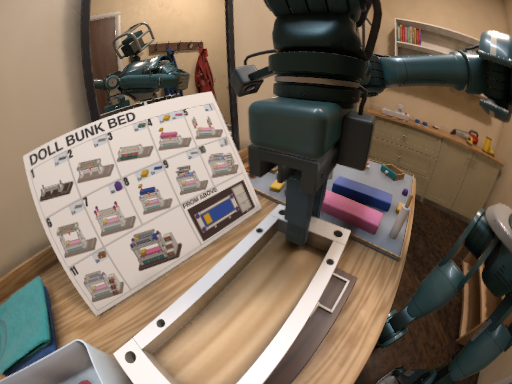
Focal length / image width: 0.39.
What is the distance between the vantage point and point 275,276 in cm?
16.2

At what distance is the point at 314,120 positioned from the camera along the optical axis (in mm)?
87

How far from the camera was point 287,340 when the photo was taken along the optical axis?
0.326 ft

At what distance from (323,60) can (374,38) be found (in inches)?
2.00

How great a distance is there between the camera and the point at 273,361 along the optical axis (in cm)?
8.8

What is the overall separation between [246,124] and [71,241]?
2.054 ft

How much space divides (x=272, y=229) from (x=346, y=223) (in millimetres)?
278

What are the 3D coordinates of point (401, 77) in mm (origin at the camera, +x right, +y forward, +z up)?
(263, 249, 207)

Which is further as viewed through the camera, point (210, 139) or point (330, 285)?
point (210, 139)

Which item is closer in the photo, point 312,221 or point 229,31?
point 312,221

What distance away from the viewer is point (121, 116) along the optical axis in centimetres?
28.5

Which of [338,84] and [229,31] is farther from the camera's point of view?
[229,31]

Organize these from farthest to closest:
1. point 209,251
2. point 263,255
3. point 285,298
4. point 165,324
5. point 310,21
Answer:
point 209,251 → point 263,255 → point 285,298 → point 165,324 → point 310,21

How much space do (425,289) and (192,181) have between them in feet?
2.12

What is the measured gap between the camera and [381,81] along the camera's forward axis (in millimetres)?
277

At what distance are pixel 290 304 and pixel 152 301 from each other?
0.829ft

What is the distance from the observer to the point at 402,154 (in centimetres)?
168.7

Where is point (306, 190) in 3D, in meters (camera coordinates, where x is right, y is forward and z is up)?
(0.028, 0.109, 0.001)

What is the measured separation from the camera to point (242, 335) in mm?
118

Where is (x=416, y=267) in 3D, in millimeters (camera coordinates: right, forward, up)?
(1183, 1052, -556)

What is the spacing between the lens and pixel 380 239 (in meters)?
0.35

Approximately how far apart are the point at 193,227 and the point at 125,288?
0.568 feet

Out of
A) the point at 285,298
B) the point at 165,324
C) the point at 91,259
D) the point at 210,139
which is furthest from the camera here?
the point at 210,139
